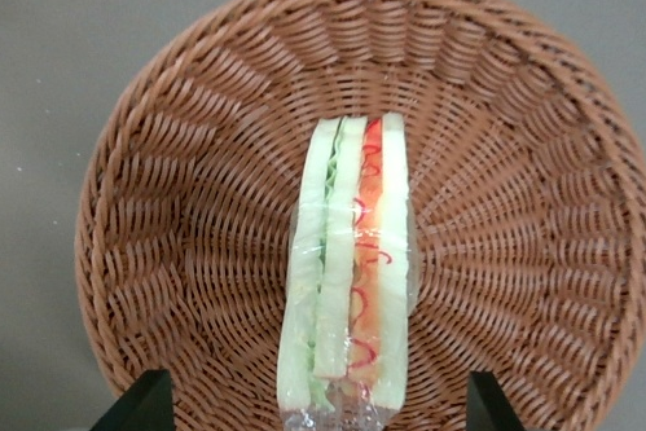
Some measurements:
- Compared with the sandwich, is the basket at pixel column 526, row 199 on the right or the left in the picture?
= right
- Picture the gripper moving 17 cm forward the way it points: would its fingertips end up past the basket at pixel column 526, row 199? (yes/no)
= yes
- Take the basket at pixel column 526, row 199 as the reference point: in the frame, is the sandwich up or down from it?
= down
